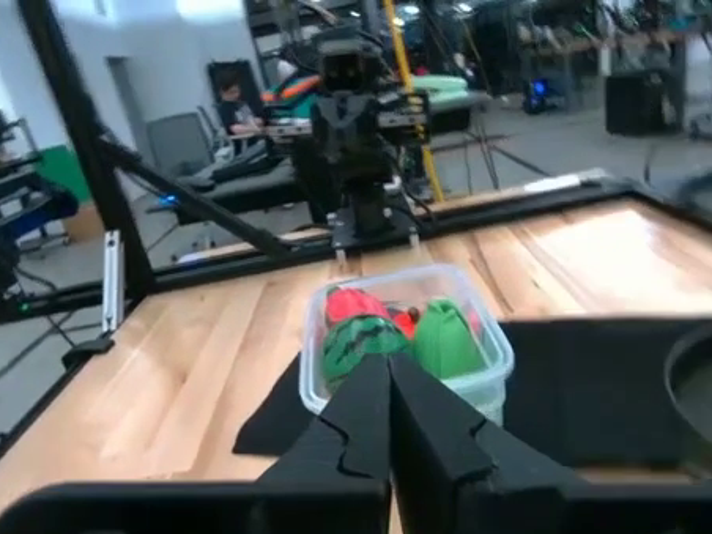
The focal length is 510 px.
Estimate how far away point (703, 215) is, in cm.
58.0
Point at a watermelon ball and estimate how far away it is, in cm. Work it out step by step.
Pixel: (364, 336)
Edge pixels: (322, 365), (396, 326)
Span in pixels = √((396 - 322)² + (365 - 326)²) = 84 px
True span ≈ 5.2 cm
Distance from the camera = focal length × true span / span in pixels = 510 × 5.2 / 84 = 31.6 cm
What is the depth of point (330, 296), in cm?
40.3
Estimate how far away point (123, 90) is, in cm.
434.0
